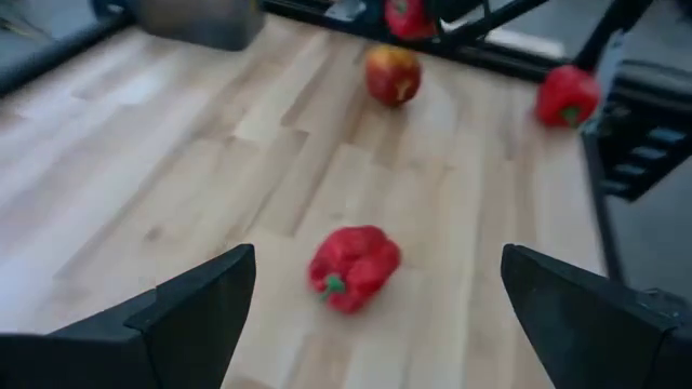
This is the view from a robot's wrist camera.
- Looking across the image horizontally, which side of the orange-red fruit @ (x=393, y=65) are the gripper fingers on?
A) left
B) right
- A) left
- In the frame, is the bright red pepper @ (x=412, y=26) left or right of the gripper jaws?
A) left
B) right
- B) right
